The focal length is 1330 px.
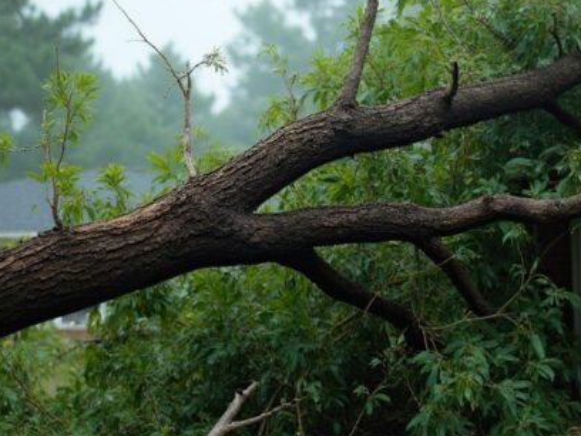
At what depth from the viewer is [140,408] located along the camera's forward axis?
38.0 ft

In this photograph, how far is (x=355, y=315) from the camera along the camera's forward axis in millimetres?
10976

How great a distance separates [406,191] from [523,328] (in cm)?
172

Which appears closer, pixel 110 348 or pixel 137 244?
pixel 137 244

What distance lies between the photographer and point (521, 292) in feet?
35.0

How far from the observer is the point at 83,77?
397 inches

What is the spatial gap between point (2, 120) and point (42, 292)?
3778 centimetres

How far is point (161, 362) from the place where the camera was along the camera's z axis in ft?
38.3

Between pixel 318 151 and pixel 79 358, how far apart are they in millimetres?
4299

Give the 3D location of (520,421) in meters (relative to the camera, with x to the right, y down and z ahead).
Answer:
(1.69, 1.49, 9.73)

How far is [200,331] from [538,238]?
10.1ft

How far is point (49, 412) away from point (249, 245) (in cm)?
208

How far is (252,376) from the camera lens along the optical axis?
36.7 ft

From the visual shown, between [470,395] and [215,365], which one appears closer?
[470,395]

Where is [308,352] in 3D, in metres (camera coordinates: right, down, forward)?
(0.15, 1.09, 10.88)

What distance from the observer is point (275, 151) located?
10.2 meters

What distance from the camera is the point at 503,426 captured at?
9788mm

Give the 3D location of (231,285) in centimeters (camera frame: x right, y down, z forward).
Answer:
(-50, 58, 1163)

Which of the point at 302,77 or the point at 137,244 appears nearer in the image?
the point at 137,244

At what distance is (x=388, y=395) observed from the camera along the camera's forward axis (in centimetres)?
1112

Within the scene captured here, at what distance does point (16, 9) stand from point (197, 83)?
2248cm
